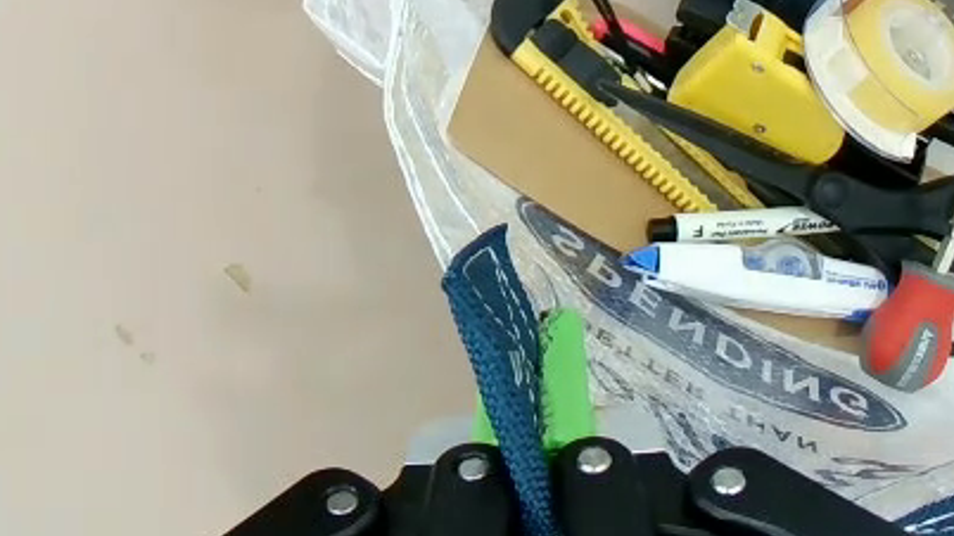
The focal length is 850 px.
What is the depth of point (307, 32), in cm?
34.8
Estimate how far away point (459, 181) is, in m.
0.193
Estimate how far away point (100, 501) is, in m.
0.315
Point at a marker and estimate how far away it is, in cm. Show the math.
Position in the image: (779, 276)
Endpoints: (752, 306), (760, 247)
Size in pixels = sqrt((760 - 752)**2 + (306 - 247)**2) = 60 px
Real size ~ 1.6 cm
Distance = focal length * real size / size in pixels = 850 * 1.6 / 60 = 22.7 cm
